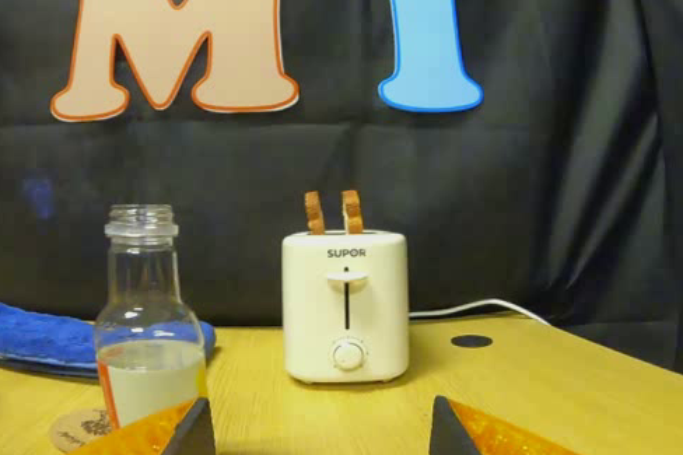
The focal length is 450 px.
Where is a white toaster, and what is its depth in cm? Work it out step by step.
Pixel: (343, 266)
Edge pixels: (283, 308), (408, 304)
Span in pixels = √((408 − 283)² + (308 − 304)²) = 125 px
True span ≈ 12.6 cm
Depth = focal length × true span ÷ span in pixels = 450 × 12.6 ÷ 125 = 45.4 cm
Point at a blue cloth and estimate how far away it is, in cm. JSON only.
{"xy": [7, 332], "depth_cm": 40.9}
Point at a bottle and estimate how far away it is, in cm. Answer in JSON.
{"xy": [143, 329], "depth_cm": 21.4}
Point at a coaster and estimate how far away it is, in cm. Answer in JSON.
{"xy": [81, 423], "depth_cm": 30.1}
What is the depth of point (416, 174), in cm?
66.5
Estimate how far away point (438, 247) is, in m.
0.68
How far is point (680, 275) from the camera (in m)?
0.60
